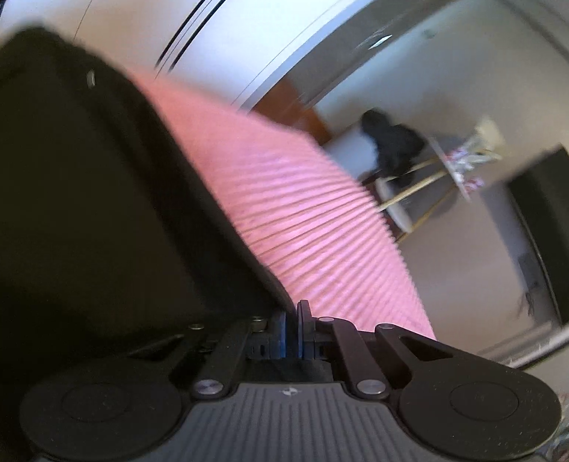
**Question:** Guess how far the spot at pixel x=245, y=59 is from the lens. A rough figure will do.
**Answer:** 104 centimeters.

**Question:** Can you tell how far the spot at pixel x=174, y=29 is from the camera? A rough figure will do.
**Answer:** 79 centimeters.

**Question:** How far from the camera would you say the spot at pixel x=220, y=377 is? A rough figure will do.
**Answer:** 6 centimeters.

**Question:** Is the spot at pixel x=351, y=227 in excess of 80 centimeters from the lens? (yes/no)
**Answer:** No.

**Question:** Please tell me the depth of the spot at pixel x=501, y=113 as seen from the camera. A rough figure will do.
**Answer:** 136 centimeters.

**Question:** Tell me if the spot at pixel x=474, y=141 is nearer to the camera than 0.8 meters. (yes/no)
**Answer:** No.

